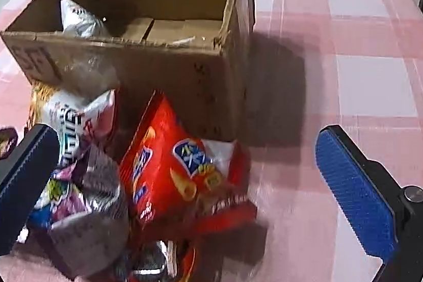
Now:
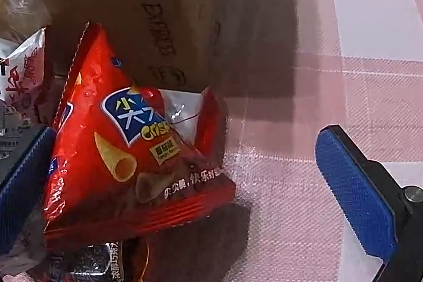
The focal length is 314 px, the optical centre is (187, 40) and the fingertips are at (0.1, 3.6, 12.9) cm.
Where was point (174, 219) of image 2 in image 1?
[217, 228]
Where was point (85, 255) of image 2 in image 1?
[147, 257]
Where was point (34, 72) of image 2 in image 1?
[105, 123]
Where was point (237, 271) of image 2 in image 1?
[256, 272]
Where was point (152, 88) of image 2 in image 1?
[199, 139]
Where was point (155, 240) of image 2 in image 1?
[198, 247]
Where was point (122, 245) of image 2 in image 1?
[175, 249]
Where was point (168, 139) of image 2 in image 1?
[214, 174]
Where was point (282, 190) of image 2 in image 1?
[291, 214]
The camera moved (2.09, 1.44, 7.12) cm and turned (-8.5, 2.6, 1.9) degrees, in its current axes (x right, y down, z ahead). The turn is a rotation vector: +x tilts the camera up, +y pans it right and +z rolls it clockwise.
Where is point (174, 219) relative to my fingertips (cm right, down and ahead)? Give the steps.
In image 1: (217, 228)
Lens distortion: too large to triangulate
Depth by eye ≈ 12.1 cm
Right of the camera ≈ -0.6 cm
Down from the camera ≈ 7.8 cm
Offset = (right, down, depth) - fingertips = (-0.6, 7.8, 12.1) - (0.1, 3.6, 12.9) = (-0.7, 4.2, -0.8) cm
Between the fingers? no
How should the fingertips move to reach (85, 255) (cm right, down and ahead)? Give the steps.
In image 1: (147, 257)
Lens distortion: too large to triangulate
Depth by eye ≈ 12.9 cm
Right of the camera ≈ -5.3 cm
Down from the camera ≈ 11.2 cm
Offset = (right, down, depth) - fingertips = (-5.3, 11.2, 12.9) - (0.1, 3.6, 12.9) = (-5.4, 7.6, 0.0) cm
Between the fingers? no
